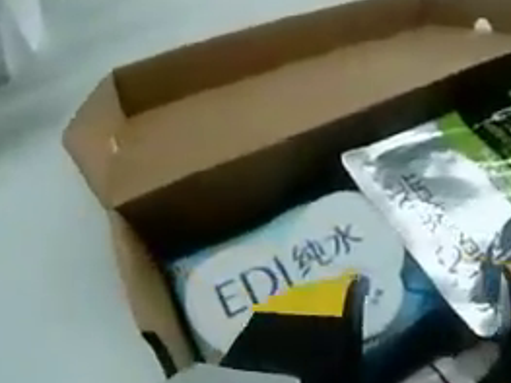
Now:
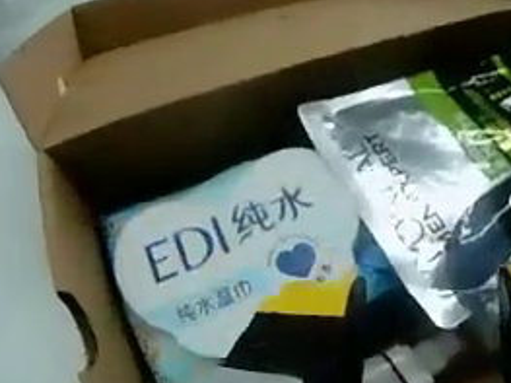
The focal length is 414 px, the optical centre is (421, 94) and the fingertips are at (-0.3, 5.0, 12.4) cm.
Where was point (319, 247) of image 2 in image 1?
[372, 276]
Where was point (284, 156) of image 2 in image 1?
[333, 199]
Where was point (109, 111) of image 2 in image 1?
[168, 170]
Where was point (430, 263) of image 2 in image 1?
[468, 282]
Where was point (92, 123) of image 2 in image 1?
[154, 182]
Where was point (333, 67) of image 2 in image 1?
[368, 115]
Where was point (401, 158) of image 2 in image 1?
[436, 193]
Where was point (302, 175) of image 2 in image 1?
[350, 215]
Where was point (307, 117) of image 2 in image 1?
[350, 163]
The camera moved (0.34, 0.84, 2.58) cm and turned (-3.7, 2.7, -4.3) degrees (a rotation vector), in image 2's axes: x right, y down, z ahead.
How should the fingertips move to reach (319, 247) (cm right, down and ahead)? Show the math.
In image 1: (372, 276)
Lens distortion: too large to triangulate
Depth by eye ≈ 14.9 cm
Right of the camera ≈ -4.0 cm
Down from the camera ≈ 5.9 cm
From the fingertips = (right, down, depth) - fingertips = (-4.0, 5.9, 14.9) - (-0.3, 5.0, 12.4) = (-3.7, 0.9, 2.5) cm
If I closed now, would that point be between the fingertips? no
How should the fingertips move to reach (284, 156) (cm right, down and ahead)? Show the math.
In image 1: (333, 199)
Lens distortion: too large to triangulate
Depth by eye ≈ 17.3 cm
Right of the camera ≈ -6.0 cm
Down from the camera ≈ 2.7 cm
From the fingertips = (right, down, depth) - fingertips = (-6.0, 2.7, 17.3) - (-0.3, 5.0, 12.4) = (-5.7, -2.3, 4.9) cm
If I closed now, would that point be between the fingertips? no
